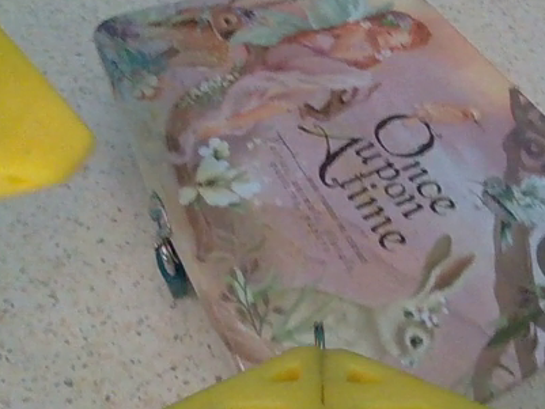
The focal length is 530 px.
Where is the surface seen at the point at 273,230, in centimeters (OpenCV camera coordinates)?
(0.1, 1.0, 21.1)

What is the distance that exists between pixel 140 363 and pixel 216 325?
0.093 m

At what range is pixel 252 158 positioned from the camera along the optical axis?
9.12 inches

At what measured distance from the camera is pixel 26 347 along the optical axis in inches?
10.79

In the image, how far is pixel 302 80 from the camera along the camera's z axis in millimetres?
257

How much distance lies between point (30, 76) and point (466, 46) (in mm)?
215

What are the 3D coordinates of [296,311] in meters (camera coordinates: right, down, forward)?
(0.009, 0.038, 0.192)

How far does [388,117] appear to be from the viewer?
0.801 ft

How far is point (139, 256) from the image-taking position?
301 mm

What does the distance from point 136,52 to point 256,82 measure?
0.205ft

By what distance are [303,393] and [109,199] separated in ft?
0.880

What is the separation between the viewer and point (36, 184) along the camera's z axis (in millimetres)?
137

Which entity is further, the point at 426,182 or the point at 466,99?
the point at 466,99

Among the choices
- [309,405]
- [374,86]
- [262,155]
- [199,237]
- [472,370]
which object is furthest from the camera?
[374,86]

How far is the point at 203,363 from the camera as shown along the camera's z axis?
26.8cm

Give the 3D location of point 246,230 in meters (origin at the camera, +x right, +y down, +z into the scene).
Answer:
(-0.010, 0.010, 0.211)

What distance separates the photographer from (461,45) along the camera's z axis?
0.271 m

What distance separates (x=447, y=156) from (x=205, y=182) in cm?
10.6

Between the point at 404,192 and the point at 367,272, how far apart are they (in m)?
0.042

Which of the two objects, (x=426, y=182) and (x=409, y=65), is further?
(x=409, y=65)

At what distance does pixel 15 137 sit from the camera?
13.6cm

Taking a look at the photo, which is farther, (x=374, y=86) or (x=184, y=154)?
(x=374, y=86)

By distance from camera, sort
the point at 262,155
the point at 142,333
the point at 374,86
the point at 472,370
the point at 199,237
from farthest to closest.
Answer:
the point at 142,333 > the point at 374,86 > the point at 262,155 > the point at 199,237 > the point at 472,370
